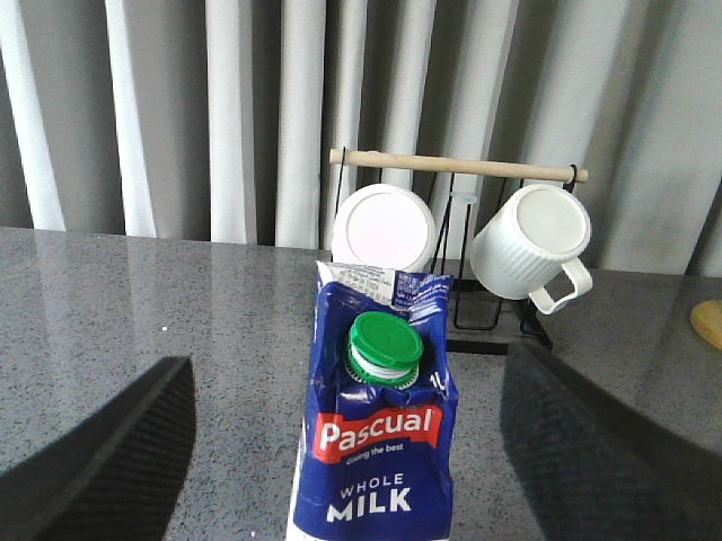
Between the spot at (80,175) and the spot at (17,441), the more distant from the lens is the spot at (80,175).
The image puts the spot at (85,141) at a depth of 67 cm.
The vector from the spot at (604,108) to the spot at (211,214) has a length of 49 cm.
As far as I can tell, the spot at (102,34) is 64 cm from the camera.
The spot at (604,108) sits 66 cm from the camera.
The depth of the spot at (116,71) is 62 cm.
